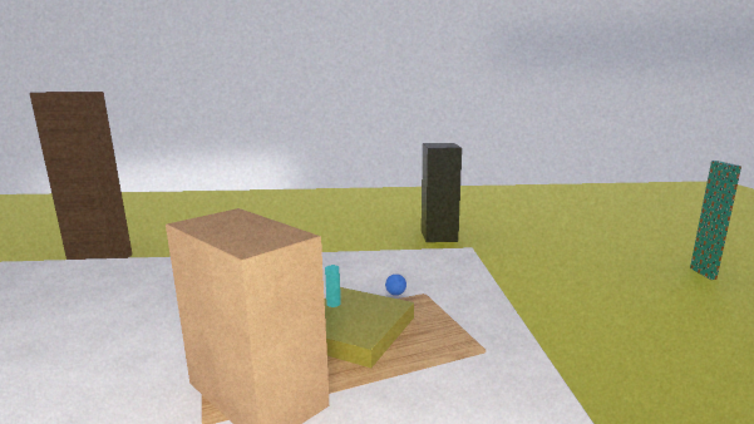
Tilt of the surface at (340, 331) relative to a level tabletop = 0°
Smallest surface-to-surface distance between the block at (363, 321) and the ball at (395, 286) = 0.047 meters
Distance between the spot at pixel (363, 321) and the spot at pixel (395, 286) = 0.141 meters
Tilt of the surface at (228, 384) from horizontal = 90°
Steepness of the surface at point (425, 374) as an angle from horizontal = 1°
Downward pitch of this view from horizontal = 16°
